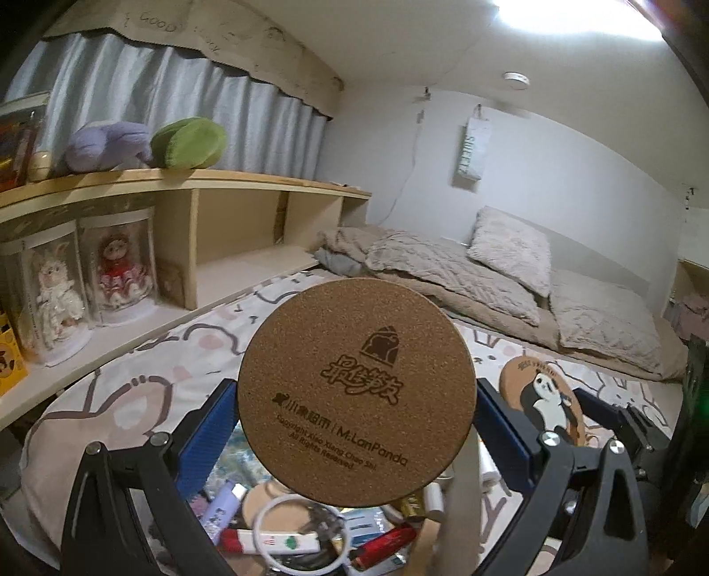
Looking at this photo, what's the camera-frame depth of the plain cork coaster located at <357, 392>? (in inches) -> About 3.8 in.
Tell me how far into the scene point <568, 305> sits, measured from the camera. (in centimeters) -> About 83.5 cm.
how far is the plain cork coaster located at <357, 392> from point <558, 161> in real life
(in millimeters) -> About 1467 mm.
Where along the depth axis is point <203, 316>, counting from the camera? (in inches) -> About 19.5 in.
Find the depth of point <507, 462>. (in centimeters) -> About 6.8 cm.
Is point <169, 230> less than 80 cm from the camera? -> Yes.
